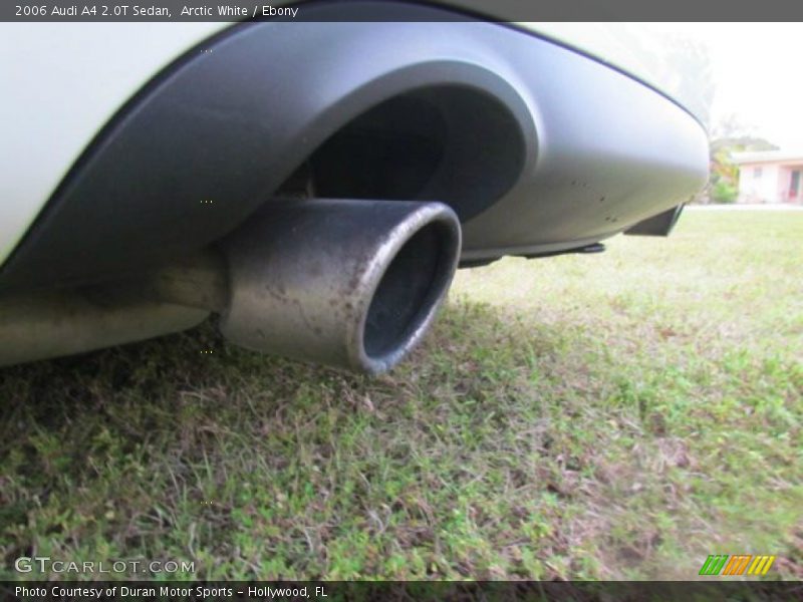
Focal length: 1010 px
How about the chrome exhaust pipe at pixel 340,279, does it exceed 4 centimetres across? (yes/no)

Yes

